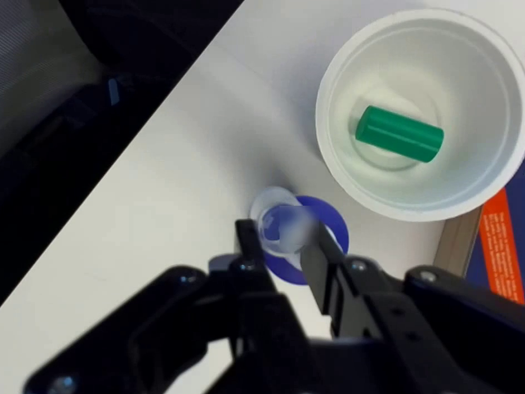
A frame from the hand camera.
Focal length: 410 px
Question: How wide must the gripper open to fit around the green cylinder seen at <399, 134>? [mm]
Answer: 30 mm

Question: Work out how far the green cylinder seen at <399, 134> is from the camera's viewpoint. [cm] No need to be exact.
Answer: 33 cm

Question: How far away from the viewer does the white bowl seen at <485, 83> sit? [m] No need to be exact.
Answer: 0.32 m

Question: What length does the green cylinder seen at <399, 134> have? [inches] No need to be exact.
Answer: 3 in

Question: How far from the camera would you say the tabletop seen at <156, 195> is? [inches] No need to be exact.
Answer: 15 in

